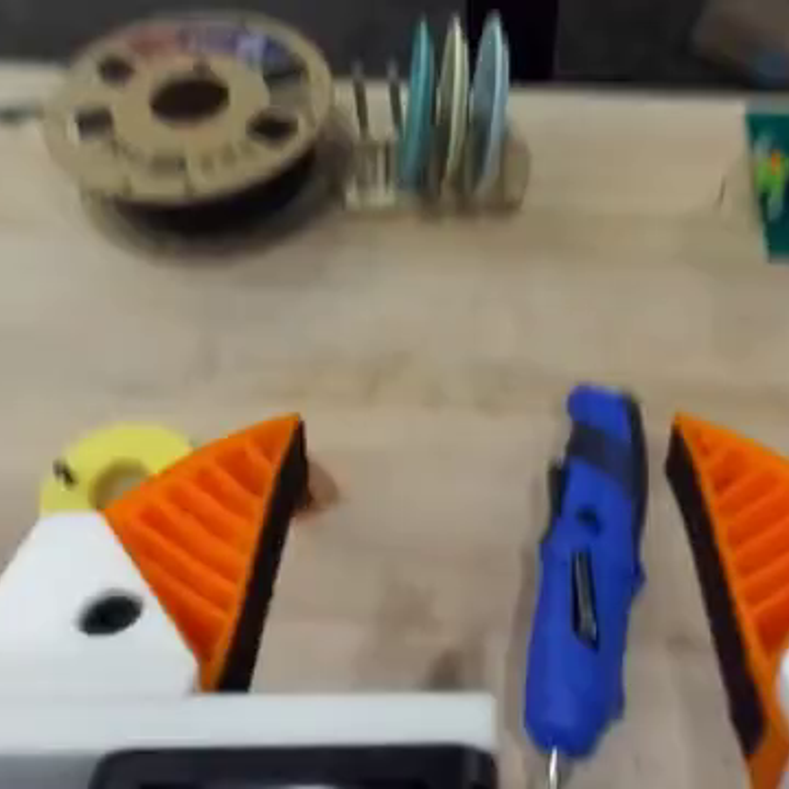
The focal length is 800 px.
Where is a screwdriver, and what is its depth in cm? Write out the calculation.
Position in the image: (590, 549)
Edges: (540, 583), (636, 593)
Apparent size = sqrt((636 - 540)**2 + (593 - 583)**2) = 97 px
True size ~ 4.9 cm
Depth = focal length * true size / apparent size = 800 * 4.9 / 97 = 40.4 cm
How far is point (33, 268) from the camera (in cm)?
56.4
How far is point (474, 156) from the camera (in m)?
0.534
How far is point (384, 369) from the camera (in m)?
0.517
